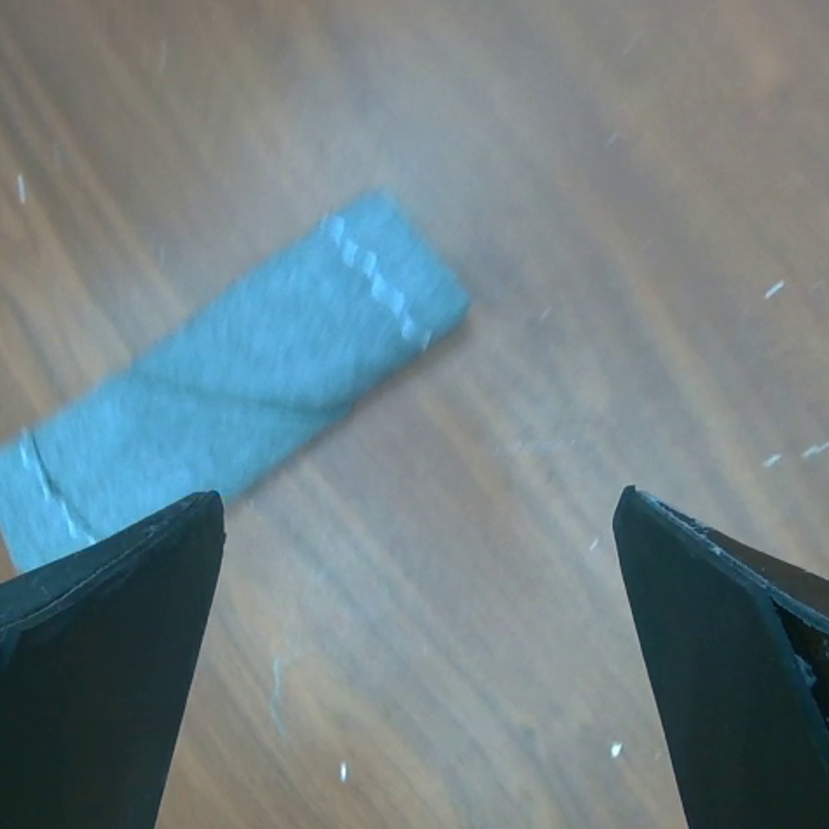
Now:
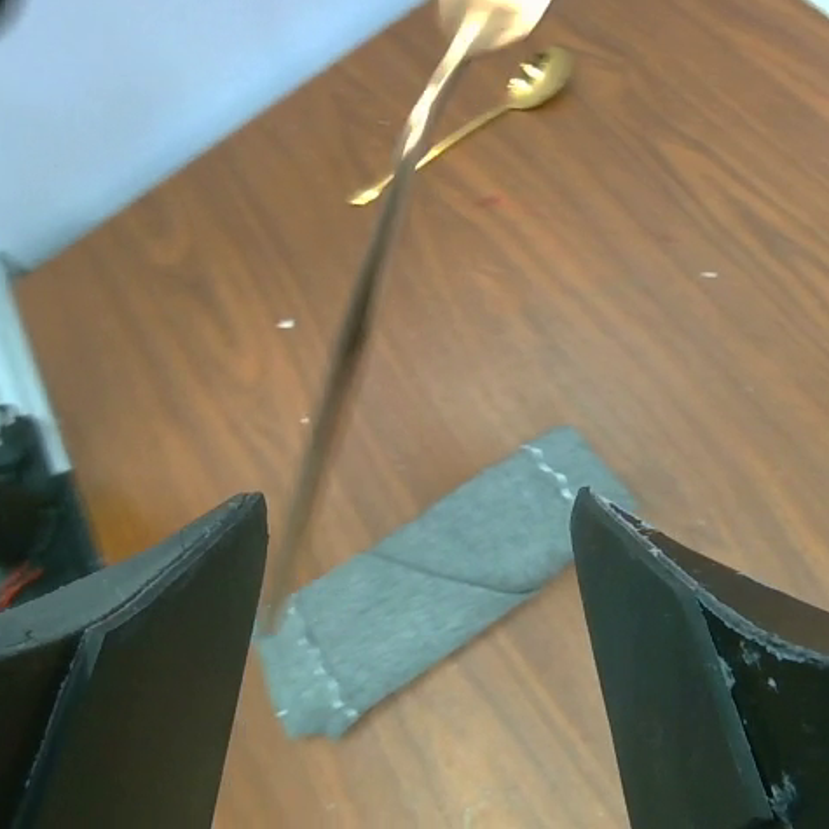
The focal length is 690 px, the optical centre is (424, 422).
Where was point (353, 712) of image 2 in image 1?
hidden
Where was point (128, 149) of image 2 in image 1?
out of view
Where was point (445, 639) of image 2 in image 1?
[232, 477]
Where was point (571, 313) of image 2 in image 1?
[386, 23]
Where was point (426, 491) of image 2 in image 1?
[198, 283]
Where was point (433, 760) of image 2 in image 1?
[232, 610]
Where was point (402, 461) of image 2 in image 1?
[162, 243]
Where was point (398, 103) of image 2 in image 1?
out of view
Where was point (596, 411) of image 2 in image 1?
[419, 167]
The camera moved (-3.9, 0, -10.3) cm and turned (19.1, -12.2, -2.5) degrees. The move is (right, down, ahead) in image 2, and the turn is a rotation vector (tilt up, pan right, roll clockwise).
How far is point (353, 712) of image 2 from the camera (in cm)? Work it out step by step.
In image 1: hidden, so can't triangulate
Estimated depth ~ 42.3 cm
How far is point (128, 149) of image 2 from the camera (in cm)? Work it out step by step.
In image 1: out of view, so can't triangulate
Estimated depth ~ 64.9 cm
